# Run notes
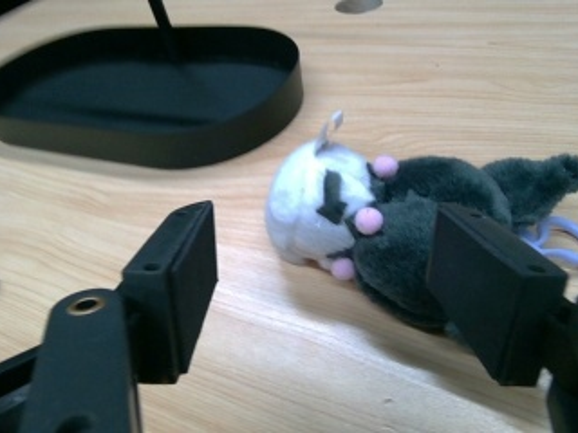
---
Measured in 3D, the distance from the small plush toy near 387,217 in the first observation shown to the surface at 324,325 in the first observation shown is 2 inches.
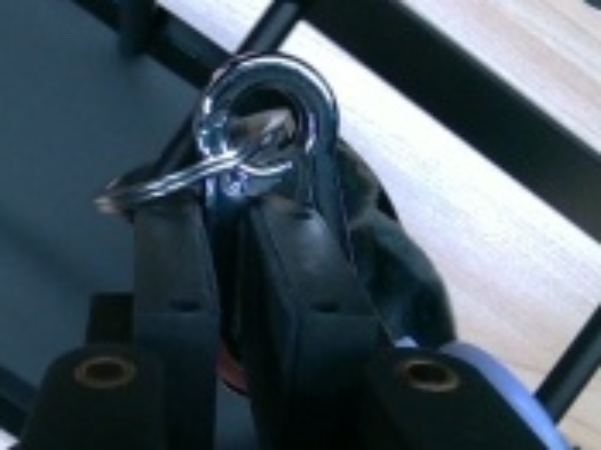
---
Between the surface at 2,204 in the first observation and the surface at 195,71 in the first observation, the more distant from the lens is the surface at 195,71 in the first observation.
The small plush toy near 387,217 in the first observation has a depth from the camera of 6 inches.
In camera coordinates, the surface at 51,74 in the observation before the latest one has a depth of 16 inches.
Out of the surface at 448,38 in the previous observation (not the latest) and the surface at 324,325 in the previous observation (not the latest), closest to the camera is the surface at 324,325 in the previous observation (not the latest).
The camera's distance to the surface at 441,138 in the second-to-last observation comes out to 10 inches.
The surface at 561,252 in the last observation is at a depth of 13 inches.
